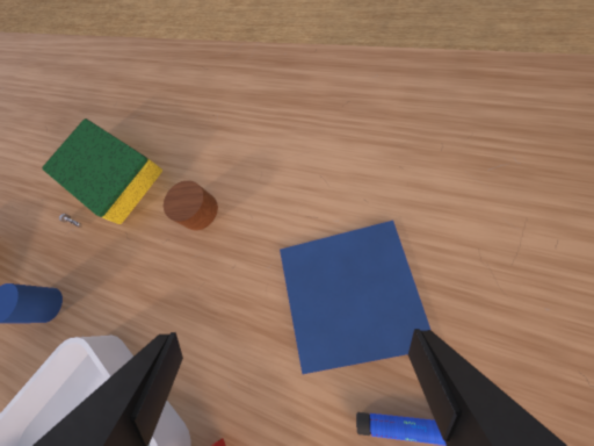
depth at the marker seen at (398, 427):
6.9 inches
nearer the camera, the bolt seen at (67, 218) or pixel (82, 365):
pixel (82, 365)
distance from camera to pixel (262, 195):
10.3 inches
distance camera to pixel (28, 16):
75.3 inches
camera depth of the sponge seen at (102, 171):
10.9 inches
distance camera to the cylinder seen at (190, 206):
9.6 inches
